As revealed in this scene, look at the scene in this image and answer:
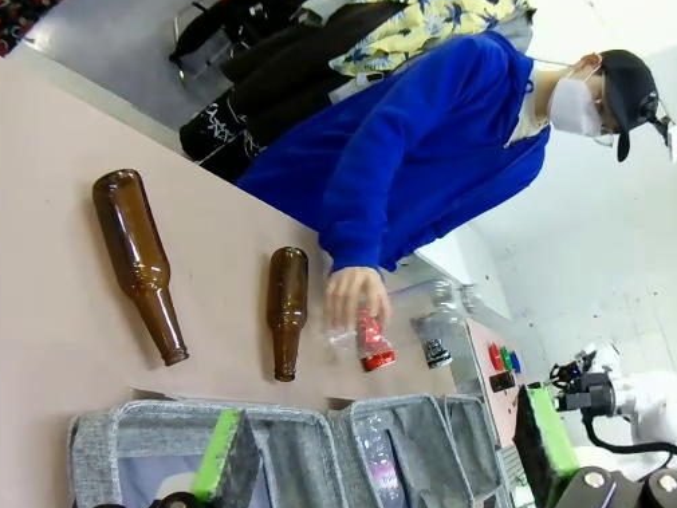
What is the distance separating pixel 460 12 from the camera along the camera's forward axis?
1.18 m

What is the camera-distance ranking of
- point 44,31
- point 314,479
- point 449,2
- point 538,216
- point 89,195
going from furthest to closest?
point 538,216, point 44,31, point 449,2, point 314,479, point 89,195

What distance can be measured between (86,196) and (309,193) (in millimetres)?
558

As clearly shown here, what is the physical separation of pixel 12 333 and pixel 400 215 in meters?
0.76

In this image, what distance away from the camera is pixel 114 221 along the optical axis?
1.405ft

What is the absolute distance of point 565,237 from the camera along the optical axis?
349.9cm

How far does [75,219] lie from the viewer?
42.3 cm

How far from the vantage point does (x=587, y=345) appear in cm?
313.6

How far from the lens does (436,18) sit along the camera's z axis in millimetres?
1182

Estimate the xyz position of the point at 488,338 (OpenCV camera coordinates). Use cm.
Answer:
(73.6, 41.2, 228.6)

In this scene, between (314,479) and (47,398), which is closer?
(47,398)

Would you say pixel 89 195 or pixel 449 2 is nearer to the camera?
pixel 89 195

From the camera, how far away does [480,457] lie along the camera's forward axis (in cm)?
102.2

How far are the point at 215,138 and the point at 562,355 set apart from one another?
284.2 centimetres

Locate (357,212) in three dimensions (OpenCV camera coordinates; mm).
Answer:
(28, -63, 728)

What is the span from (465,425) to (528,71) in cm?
78.4

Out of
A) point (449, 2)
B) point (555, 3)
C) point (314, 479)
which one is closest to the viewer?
point (314, 479)

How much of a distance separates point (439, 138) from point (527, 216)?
2.73 metres

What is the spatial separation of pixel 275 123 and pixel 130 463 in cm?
121.7

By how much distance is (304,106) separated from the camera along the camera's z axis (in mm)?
1375

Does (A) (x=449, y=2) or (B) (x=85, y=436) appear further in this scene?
(A) (x=449, y=2)

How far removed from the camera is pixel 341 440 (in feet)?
1.81

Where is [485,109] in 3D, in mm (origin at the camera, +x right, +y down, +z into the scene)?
(270, -272, 848)
